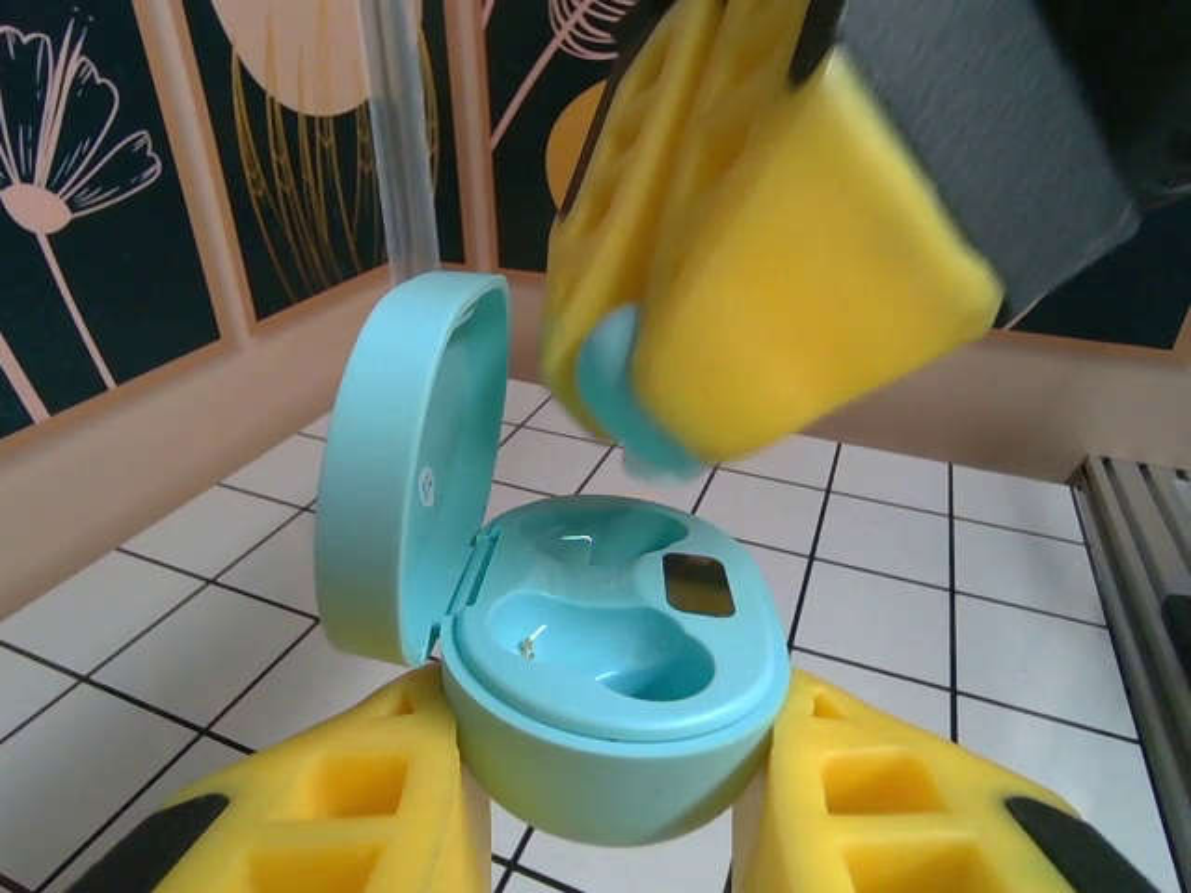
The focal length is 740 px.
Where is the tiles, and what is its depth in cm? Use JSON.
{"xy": [168, 614], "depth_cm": 50.3}
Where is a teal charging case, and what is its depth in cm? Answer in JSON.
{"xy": [624, 670], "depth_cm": 8.7}
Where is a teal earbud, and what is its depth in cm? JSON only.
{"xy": [615, 382], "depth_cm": 8.5}
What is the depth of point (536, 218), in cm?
79.8
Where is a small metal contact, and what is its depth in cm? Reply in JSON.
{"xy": [527, 646], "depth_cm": 8.7}
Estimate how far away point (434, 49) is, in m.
0.748
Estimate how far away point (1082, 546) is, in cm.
57.6
